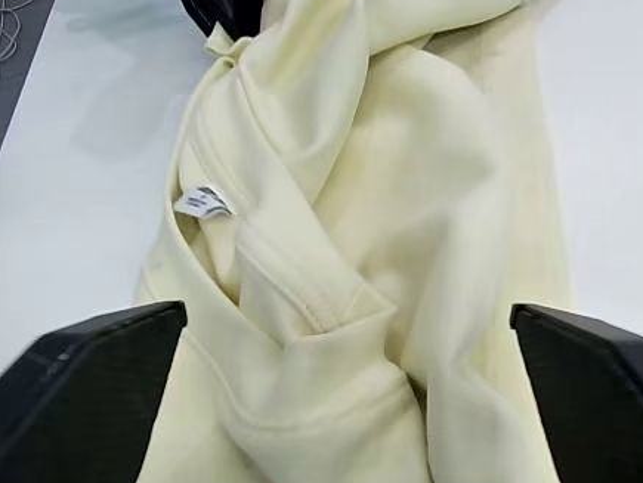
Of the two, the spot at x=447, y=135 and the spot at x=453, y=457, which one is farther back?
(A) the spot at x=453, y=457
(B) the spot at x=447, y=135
(B)
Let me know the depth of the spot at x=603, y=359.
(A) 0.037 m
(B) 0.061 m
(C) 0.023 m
(B)
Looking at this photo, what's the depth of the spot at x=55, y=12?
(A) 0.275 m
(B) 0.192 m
(A)
